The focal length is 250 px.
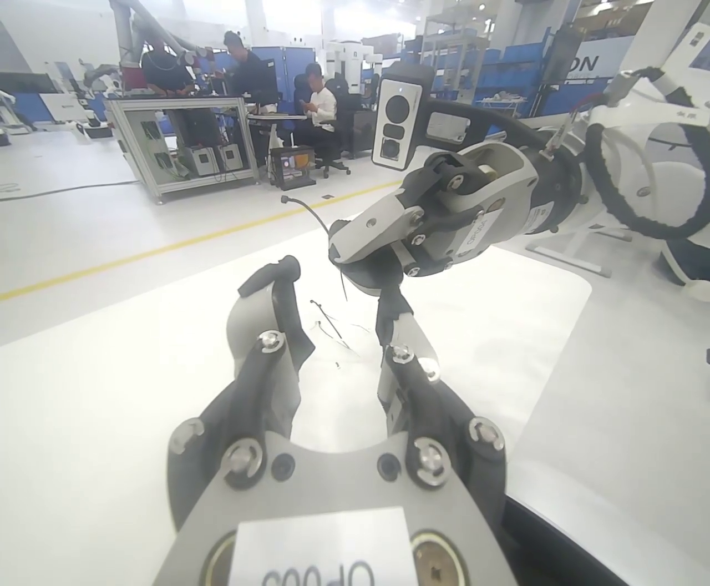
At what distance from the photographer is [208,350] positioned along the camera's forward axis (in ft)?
1.25

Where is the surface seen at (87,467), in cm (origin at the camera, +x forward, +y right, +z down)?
(26.2, -26.9, 18.7)

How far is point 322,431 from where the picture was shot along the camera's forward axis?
287 millimetres

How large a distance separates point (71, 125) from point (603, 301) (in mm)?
9116

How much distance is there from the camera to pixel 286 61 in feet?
11.59

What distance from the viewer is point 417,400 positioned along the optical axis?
0.07 m

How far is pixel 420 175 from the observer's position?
5.19 inches

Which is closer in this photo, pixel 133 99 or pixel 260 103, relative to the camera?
pixel 133 99

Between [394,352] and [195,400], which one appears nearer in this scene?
[394,352]

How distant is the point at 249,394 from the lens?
0.08 meters

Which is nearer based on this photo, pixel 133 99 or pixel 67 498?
pixel 67 498

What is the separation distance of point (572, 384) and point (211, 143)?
3.82 meters

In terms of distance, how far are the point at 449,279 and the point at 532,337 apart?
174 mm

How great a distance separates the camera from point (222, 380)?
340 millimetres

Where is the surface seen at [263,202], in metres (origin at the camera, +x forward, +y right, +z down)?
(2.702, -0.857, -0.964)

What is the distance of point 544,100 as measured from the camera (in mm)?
4840

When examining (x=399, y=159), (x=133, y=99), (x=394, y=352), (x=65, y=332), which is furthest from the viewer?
(x=133, y=99)

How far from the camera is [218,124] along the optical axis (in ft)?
9.72

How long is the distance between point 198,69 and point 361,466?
3.98m

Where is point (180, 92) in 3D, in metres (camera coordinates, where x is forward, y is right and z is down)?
(2.708, -1.763, -2.173)

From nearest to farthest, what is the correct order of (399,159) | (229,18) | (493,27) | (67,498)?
(399,159), (67,498), (229,18), (493,27)

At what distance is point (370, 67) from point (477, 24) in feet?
9.05

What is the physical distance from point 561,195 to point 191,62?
3.85m
